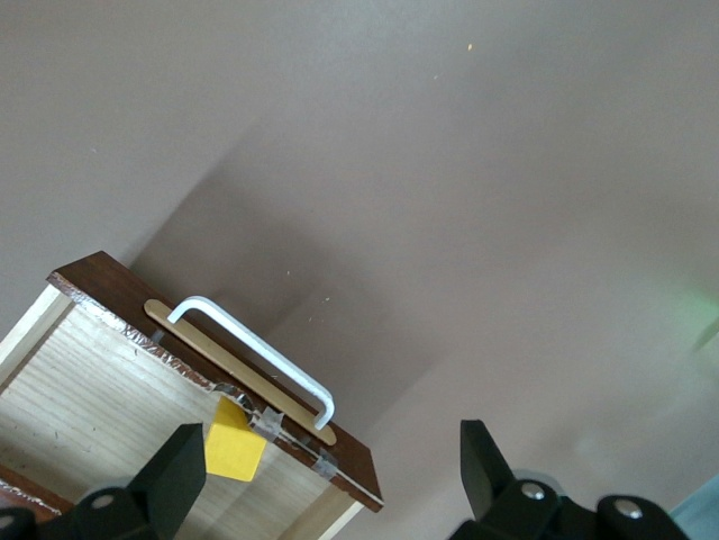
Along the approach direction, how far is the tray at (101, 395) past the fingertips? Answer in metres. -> Around 0.221 metres
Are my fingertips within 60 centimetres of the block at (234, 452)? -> Yes
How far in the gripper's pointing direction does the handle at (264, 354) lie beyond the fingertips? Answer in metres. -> Around 0.203 metres
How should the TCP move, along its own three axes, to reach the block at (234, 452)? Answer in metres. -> 0.096 metres left, 0.117 metres down, 0.193 metres forward
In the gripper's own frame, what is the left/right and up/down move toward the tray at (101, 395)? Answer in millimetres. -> 223 millimetres left, 78 millimetres down
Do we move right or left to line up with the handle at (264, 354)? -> Left
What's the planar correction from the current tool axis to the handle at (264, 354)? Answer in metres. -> 0.070 metres left, 0.034 metres down
